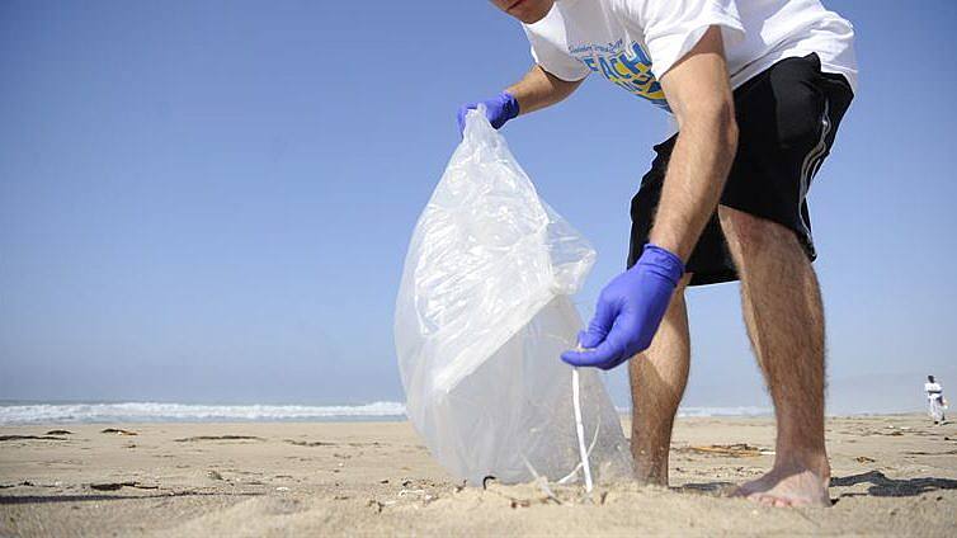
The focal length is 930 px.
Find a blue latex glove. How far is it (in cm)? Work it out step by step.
Location: (628, 311)
Edge pixels: (587, 366), (673, 254)
Size in the image = √((673 - 587)² + (366 - 254)²) = 141 px
True size ≈ 21.1 cm
Depth = focal length × true size / size in the image = 930 × 21.1 / 141 = 139.2 cm
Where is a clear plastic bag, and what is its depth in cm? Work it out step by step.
Location: (499, 328)
Edge pixels: (468, 114), (527, 480)
Size in the image = √((527 - 468)² + (480 - 114)²) = 371 px
True size ≈ 65.2 cm
Depth = focal length × true size / size in the image = 930 × 65.2 / 371 = 163.4 cm
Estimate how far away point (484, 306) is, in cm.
161.3
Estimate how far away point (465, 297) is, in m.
1.647
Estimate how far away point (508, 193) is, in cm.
177.0
